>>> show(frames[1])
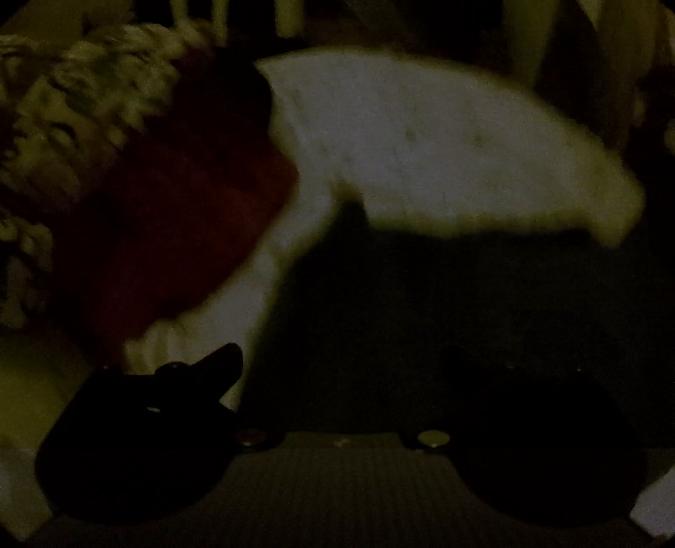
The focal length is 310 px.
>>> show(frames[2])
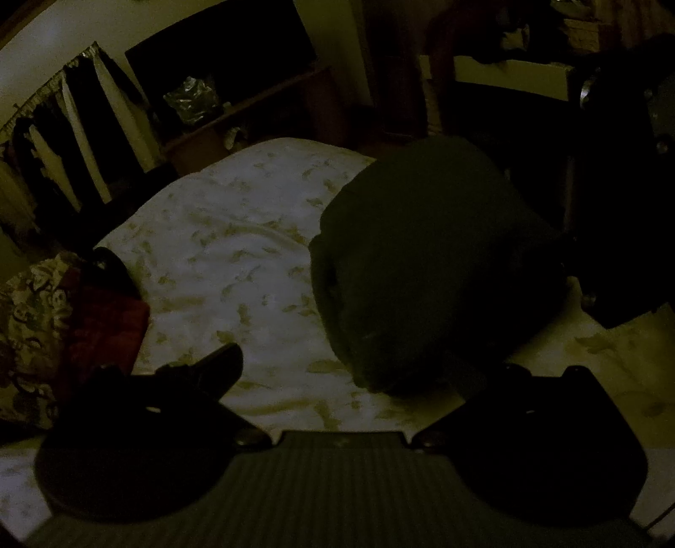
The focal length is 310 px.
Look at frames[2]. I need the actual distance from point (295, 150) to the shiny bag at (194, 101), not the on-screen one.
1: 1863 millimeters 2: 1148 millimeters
2
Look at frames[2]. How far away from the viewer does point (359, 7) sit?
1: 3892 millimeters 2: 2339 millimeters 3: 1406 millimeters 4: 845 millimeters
3
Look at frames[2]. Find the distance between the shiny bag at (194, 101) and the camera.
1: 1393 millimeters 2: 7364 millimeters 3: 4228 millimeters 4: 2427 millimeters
1
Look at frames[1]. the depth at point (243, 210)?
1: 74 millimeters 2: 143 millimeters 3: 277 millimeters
3
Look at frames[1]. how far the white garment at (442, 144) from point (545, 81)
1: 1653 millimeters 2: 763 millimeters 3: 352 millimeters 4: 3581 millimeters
1
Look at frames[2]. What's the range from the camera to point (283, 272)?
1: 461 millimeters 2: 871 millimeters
1
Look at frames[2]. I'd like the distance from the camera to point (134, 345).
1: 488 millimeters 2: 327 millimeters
1
